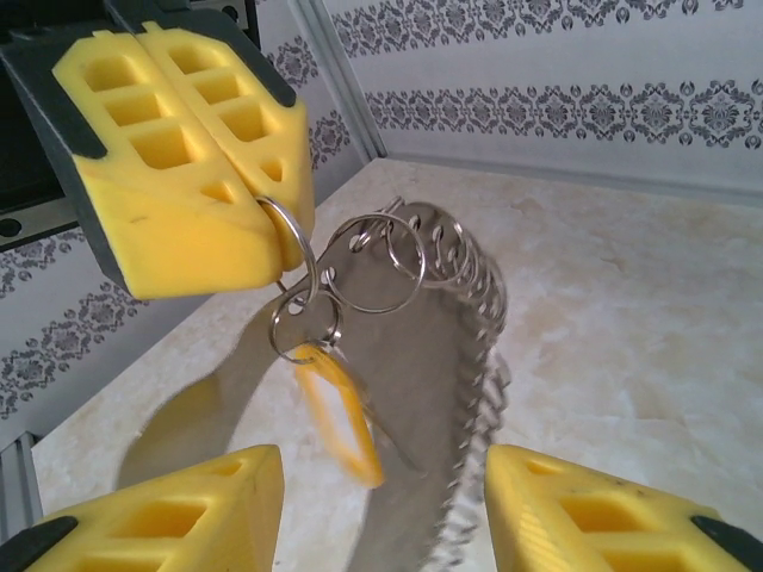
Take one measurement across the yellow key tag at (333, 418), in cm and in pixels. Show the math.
Actual size ≈ 1.2 cm
Endpoints: (317, 425), (363, 406)
Size in the image = √((363 − 317)² + (425 − 406)²) = 50 px
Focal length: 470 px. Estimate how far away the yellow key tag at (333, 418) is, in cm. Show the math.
Depth = focal length × actual size ÷ size in the image = 470 × 1.2 ÷ 50 = 11.3 cm
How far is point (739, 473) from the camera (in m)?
0.304
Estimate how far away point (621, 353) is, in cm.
39.8
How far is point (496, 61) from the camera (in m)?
0.602
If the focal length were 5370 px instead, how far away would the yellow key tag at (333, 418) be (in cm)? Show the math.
Depth = focal length × actual size ÷ size in the image = 5370 × 1.2 ÷ 50 = 128.9 cm
